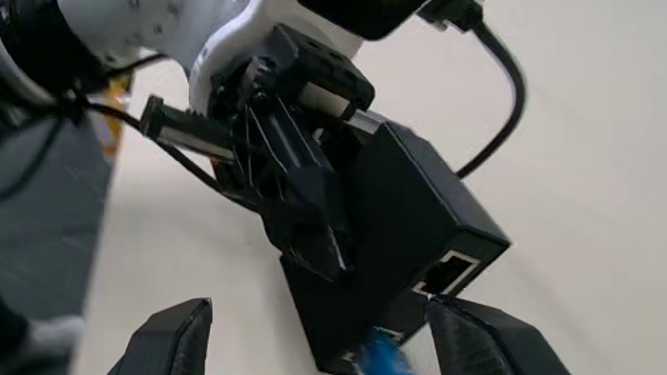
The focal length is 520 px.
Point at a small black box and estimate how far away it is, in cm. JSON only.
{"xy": [424, 237], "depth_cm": 12.1}
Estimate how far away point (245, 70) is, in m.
0.187
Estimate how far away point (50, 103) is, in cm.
28.7
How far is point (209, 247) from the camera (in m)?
0.335
